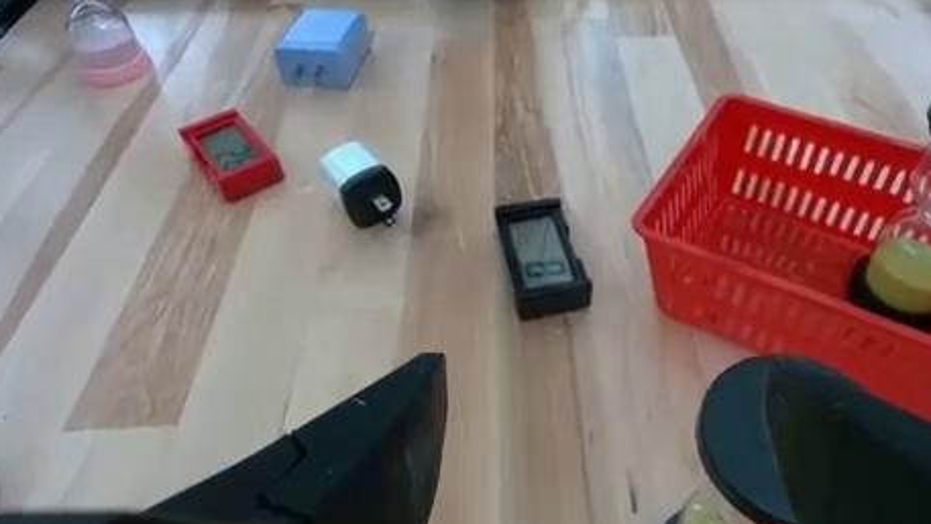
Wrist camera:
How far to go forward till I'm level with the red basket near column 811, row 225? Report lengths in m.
0.229m
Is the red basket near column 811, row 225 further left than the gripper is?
no
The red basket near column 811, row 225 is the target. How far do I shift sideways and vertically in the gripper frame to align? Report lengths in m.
0.126m to the right and 0.042m down
